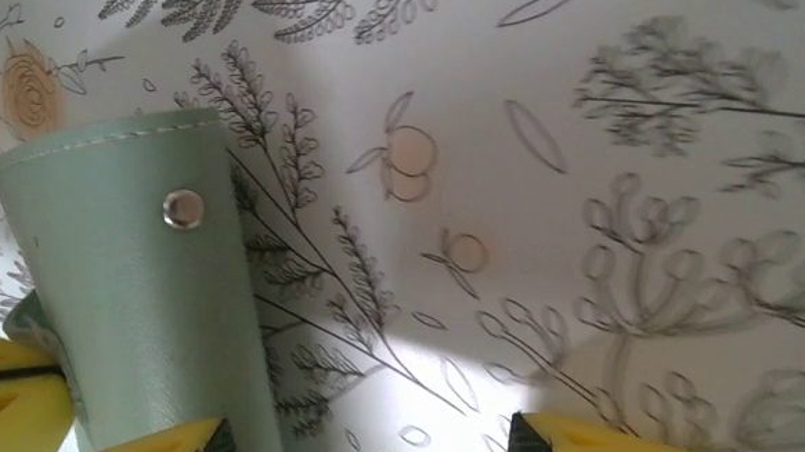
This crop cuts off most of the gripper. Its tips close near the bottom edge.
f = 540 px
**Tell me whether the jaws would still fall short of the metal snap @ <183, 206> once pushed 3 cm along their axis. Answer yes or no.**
no

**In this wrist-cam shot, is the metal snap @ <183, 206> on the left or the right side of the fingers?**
left

